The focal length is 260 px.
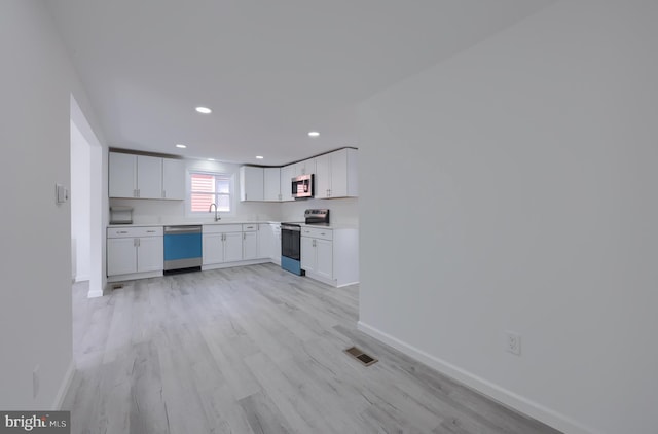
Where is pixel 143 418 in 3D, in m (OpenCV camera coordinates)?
(-1.07, 1.16, 1.51)

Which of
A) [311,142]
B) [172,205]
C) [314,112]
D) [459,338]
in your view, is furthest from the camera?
[172,205]

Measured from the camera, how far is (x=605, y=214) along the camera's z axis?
1303mm

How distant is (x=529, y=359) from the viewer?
1.54 m

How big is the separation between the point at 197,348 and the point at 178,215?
3968 millimetres

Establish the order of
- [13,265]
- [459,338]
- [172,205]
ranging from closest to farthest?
1. [13,265]
2. [459,338]
3. [172,205]

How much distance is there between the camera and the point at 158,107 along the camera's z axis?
9.14 ft

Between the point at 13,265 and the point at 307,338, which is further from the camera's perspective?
the point at 307,338

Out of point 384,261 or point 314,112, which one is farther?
point 314,112

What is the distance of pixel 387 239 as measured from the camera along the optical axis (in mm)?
2402

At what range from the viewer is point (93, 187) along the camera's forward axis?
3590 mm

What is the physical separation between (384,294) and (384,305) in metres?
0.10

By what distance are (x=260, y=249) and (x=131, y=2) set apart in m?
4.86

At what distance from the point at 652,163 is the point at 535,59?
0.79 metres

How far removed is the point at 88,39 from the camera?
67.1 inches

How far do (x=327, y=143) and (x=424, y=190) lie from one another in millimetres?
2487

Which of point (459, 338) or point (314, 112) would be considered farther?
point (314, 112)

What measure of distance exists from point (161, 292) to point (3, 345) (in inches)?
127

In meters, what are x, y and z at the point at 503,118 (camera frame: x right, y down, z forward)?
(1.10, -0.62, 1.65)

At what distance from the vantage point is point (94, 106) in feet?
9.13

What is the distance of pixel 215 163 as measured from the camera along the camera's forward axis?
5844 millimetres

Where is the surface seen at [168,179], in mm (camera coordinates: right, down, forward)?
(-3155, -736, 5125)

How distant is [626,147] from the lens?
1.24 meters
